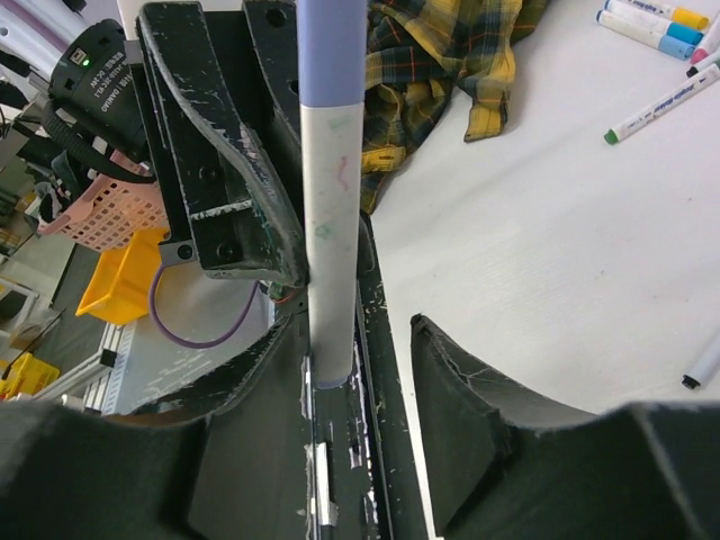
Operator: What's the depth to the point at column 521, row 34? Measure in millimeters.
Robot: Approximately 522mm
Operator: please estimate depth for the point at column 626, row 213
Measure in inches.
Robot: Approximately 14in
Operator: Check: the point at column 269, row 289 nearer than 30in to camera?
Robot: Yes
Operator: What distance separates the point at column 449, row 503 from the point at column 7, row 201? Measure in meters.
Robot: Approximately 5.82m
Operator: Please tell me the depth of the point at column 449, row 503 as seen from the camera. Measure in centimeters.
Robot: Approximately 7cm
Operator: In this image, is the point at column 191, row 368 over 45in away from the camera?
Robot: No
